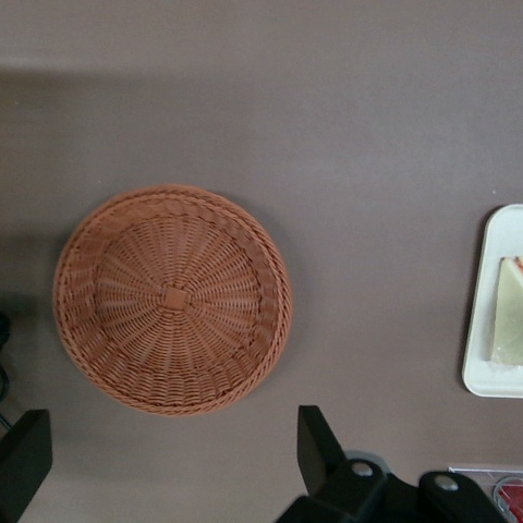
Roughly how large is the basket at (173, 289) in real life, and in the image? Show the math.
Real span ≈ 29.1 cm
Edge pixels: (53, 300), (291, 300)
Span in the image = 291 - 53 = 238 px
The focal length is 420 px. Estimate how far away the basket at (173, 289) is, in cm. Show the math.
Distance from the camera = focal length * real span / span in the image = 420 * 29.1 / 238 = 51.4 cm
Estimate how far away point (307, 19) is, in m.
0.504
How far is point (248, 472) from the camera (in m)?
0.623
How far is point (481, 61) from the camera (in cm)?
51.0
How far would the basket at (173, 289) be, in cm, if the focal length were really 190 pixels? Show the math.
Distance from the camera = focal length * real span / span in the image = 190 * 29.1 / 238 = 23.2 cm
